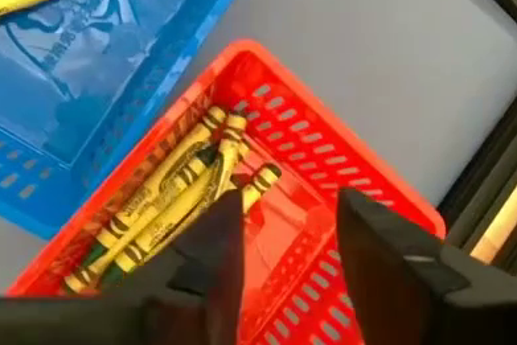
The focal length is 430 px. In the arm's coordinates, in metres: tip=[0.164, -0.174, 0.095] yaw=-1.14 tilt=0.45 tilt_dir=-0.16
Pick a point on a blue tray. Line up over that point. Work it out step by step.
Blue tray: at (13, 113)
Where the gripper would land: (215, 183)
Error right in the image ≈ -0.087 m
Error up in the image ≈ 0.032 m
Image right, in the arm's axes = (cos(yaw), sin(yaw)) = (cos(-1.14), sin(-1.14)) = (0.418, -0.909)
Image up, in the arm's axes = (-sin(yaw), cos(yaw)) = (0.909, 0.418)
Move = error right × image right + error up × image up = -0.087 × (0.418, -0.909) + 0.032 × (0.909, 0.418) = (-0.007, 0.092) m
Goal = tip + move = (0.164, -0.174) + (-0.007, 0.092) = (0.157, -0.082) m
Length of the move = √((-0.007)² + 0.092²) = 0.092 m
Lined up before the move (within 0.02 m)? 0.092 ≥ 0.02, so no
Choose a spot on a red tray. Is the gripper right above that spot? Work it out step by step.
Red tray: at (300, 344)
Where the gripper would land: (215, 183)
Error right in the image ≈ 0.032 m
Error up in the image ≈ -0.067 m
Image right, in the arm's axes = (cos(yaw), sin(yaw)) = (cos(-1.14), sin(-1.14)) = (0.418, -0.909)
Image up, in the arm's axes = (-sin(yaw), cos(yaw)) = (0.909, 0.418)
Move = error right × image right + error up × image up = 0.032 × (0.418, -0.909) + (-0.067) × (0.909, 0.418) = (-0.048, -0.057) m
Goal = tip + move = (0.164, -0.174) + (-0.048, -0.057) = (0.116, -0.231) m
Length of the move = √((-0.048)² + (-0.057)²) = 0.075 m
Lined up (within 0.02 m)? 0.075 ≥ 0.02, so no
